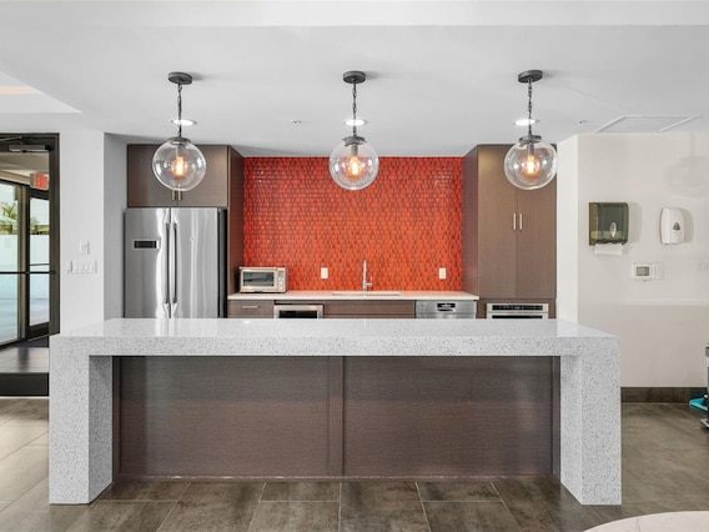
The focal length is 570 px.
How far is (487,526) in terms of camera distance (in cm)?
273

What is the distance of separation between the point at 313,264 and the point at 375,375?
312 cm

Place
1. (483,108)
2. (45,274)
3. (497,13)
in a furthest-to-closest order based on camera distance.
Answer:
(45,274), (483,108), (497,13)

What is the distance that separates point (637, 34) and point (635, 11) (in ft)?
0.43

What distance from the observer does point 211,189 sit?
5.54 m

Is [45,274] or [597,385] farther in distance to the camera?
[45,274]

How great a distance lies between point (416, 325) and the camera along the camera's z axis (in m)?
3.35

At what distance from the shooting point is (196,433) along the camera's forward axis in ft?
10.6

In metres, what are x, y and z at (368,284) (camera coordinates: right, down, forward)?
(0.16, 0.20, 6.21)

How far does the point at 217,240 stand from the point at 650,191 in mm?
3980

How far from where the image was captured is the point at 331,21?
107 inches

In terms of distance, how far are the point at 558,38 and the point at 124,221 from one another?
13.6 feet

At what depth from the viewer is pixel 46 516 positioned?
2.79 meters

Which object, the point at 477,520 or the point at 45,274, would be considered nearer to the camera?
the point at 477,520

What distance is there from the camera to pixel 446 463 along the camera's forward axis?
3272mm

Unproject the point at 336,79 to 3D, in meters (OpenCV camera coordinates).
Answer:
(-0.11, -1.13, 3.46)

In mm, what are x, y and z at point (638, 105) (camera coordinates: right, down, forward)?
(2016, -1140, 4092)

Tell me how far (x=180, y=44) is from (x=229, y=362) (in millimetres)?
1728

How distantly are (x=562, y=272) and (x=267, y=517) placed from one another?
375 cm

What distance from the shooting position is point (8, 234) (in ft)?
16.9

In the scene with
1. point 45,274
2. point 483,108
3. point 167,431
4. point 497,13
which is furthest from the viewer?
point 45,274

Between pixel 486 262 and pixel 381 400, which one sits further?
pixel 486 262

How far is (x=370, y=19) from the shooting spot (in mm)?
2711
